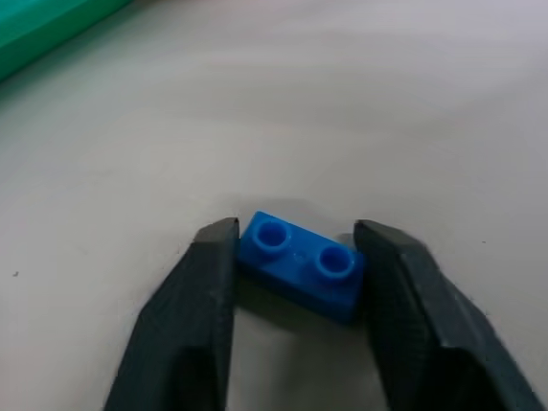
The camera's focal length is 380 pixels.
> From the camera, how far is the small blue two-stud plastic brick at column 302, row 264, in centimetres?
9.5 cm, roughly.
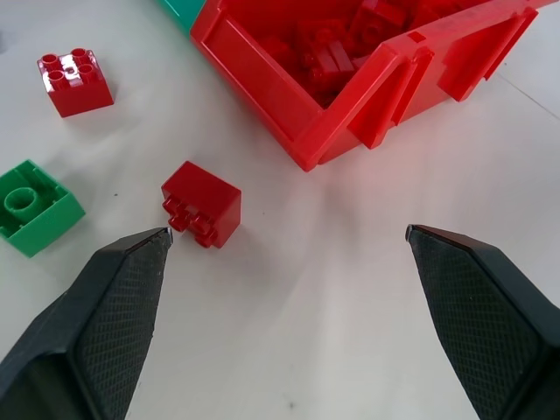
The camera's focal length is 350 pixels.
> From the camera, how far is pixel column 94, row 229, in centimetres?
17.1 cm, roughly.
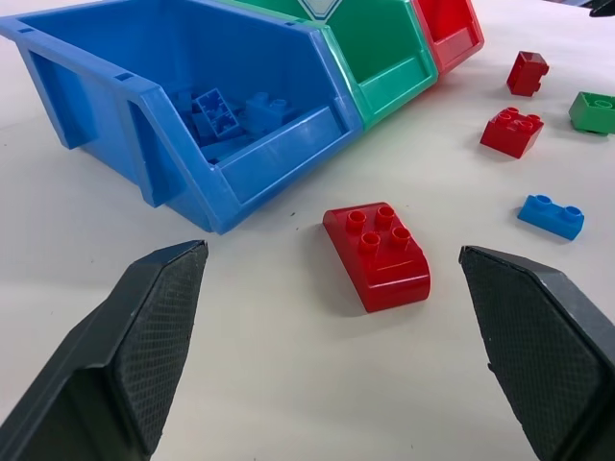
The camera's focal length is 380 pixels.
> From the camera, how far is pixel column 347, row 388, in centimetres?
14.2 cm, roughly.
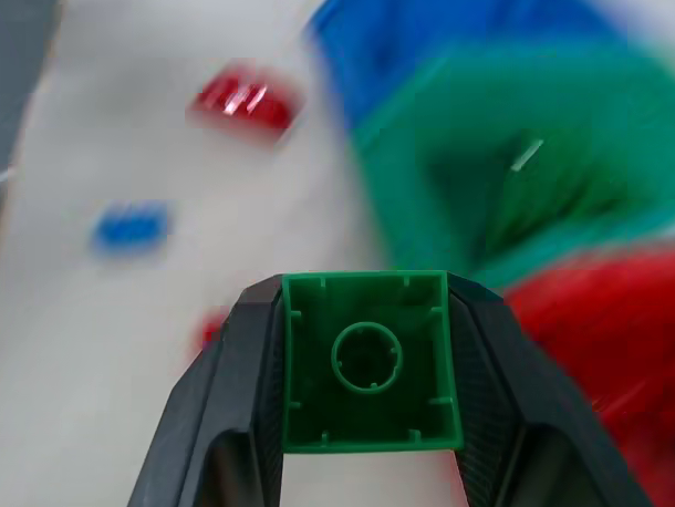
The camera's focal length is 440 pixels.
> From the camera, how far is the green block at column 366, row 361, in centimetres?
8.8 cm, roughly.
